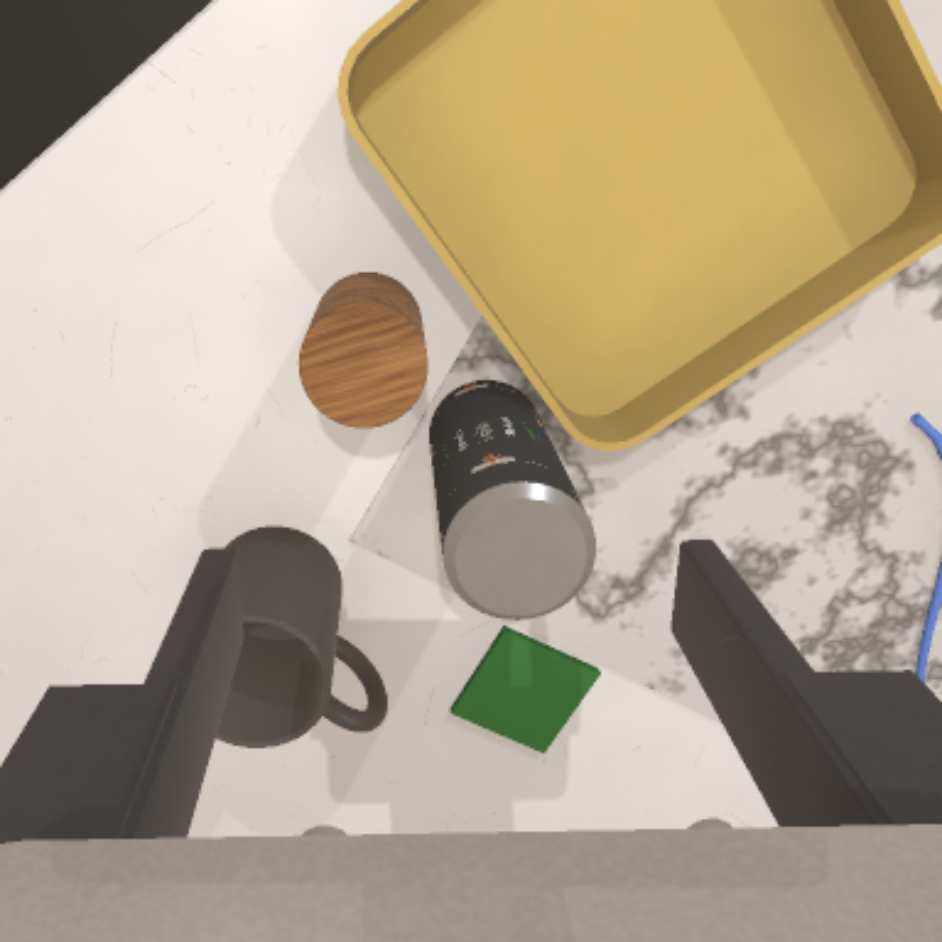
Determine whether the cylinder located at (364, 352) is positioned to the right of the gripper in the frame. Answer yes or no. No
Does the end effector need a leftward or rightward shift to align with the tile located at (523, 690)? Right
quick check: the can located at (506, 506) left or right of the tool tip Right
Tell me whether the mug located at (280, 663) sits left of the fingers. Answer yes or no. Yes
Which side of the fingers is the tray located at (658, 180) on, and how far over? Right 10.4 cm
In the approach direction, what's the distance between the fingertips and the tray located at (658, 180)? About 26.6 cm
